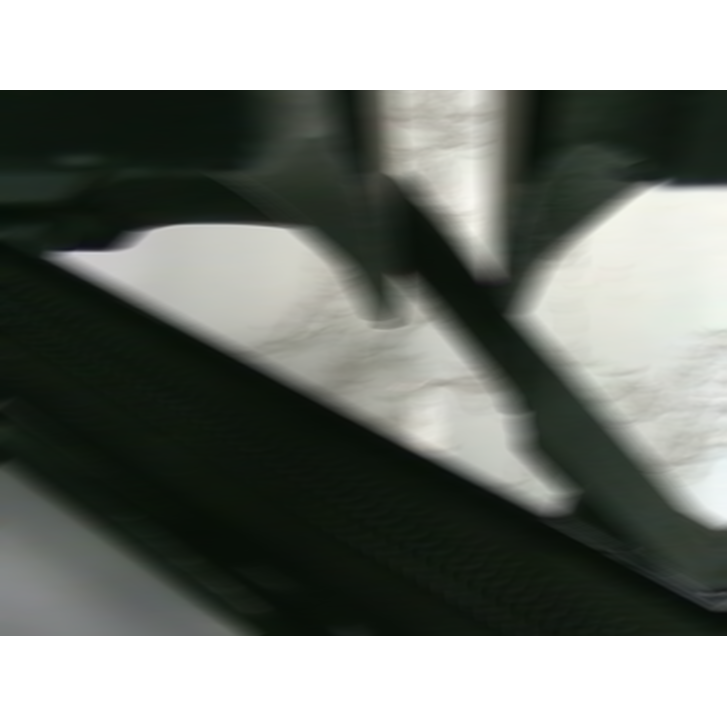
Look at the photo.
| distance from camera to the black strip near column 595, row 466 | 11.3 cm. |
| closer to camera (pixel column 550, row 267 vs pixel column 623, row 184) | Pixel column 623, row 184. |
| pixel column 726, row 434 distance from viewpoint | 20.0 cm. |
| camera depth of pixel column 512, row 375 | 12.0 cm. |
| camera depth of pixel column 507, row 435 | 21.4 cm. |
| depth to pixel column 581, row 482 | 11.2 cm. |
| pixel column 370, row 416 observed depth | 22.6 cm. |
